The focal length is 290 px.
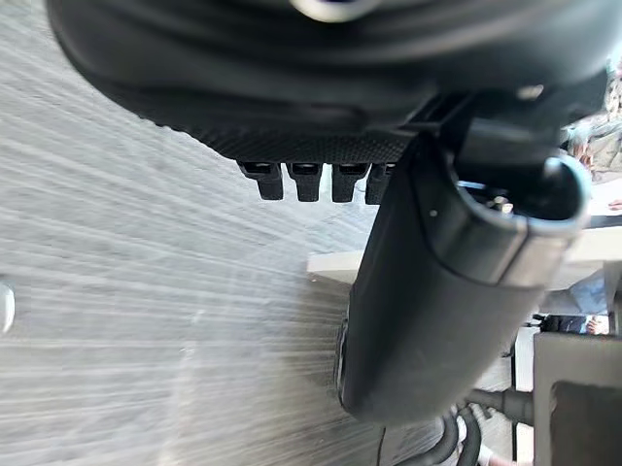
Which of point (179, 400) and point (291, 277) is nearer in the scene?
point (179, 400)

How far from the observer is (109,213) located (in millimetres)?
565

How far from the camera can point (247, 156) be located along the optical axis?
8.8 cm

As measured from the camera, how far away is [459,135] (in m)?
0.05

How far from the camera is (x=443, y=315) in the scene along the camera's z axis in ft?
0.16

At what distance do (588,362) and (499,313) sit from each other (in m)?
0.72

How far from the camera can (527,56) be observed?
3.8cm

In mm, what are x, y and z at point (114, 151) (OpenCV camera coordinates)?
(-425, -191, 577)

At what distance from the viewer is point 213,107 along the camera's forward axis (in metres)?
0.05

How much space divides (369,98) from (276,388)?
911 mm

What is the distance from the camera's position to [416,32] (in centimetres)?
3.7

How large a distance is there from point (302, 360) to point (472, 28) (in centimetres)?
96.5

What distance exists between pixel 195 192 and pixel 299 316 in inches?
18.68

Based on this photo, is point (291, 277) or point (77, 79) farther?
point (291, 277)

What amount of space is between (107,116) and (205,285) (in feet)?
1.31

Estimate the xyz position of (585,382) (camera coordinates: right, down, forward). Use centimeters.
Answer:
(49.1, 25.7, 55.2)

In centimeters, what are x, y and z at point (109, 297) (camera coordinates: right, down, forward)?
(-41.8, 9.6, 55.6)

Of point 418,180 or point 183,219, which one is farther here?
point 183,219

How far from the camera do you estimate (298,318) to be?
917 mm

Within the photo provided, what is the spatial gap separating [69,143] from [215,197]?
0.29 metres

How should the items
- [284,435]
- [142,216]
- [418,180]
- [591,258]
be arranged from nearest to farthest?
1. [418,180]
2. [591,258]
3. [142,216]
4. [284,435]

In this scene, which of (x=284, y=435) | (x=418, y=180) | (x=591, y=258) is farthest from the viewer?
(x=284, y=435)

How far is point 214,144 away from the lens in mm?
82
